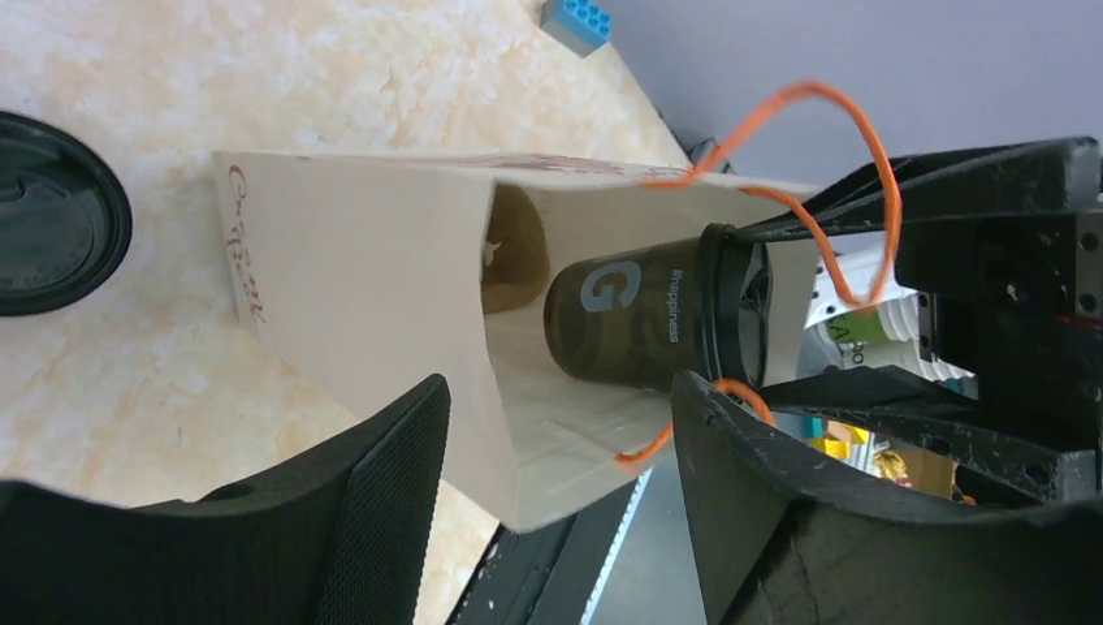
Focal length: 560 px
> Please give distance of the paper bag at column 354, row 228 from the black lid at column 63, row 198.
Straight line: 7.3 inches.
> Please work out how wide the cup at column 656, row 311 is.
About 2.7 inches, judging by the image.
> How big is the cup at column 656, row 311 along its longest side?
Looks like 4.6 inches.
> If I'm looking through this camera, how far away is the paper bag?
It's 8.2 inches away.
